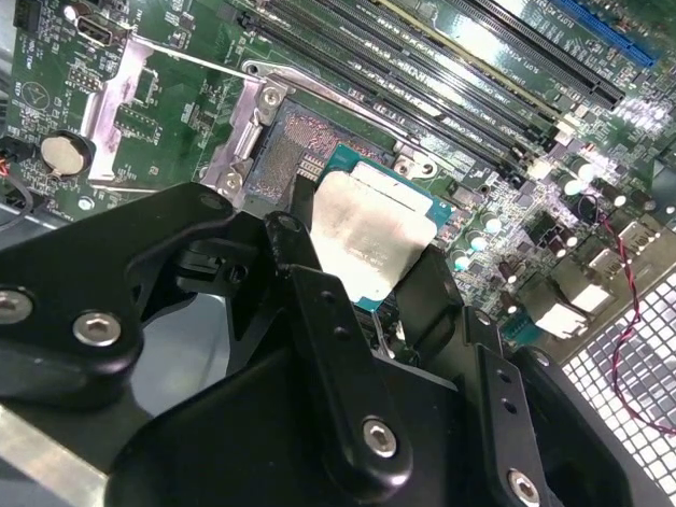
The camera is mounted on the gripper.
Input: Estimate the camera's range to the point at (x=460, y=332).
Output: about 11.5cm
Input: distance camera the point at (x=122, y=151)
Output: about 20.8cm
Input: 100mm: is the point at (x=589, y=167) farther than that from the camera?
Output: yes
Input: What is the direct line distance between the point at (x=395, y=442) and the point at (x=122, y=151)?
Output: about 20.1cm
